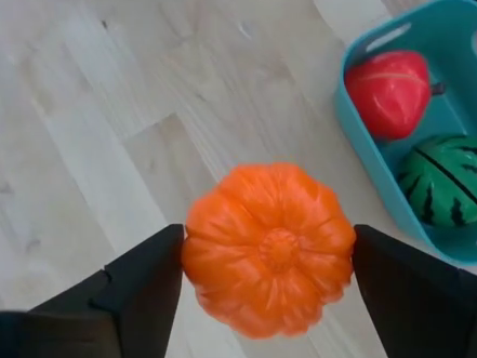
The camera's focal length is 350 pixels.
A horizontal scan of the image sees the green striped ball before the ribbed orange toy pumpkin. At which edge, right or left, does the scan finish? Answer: left
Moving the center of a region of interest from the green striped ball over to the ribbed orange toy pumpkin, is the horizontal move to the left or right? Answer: left
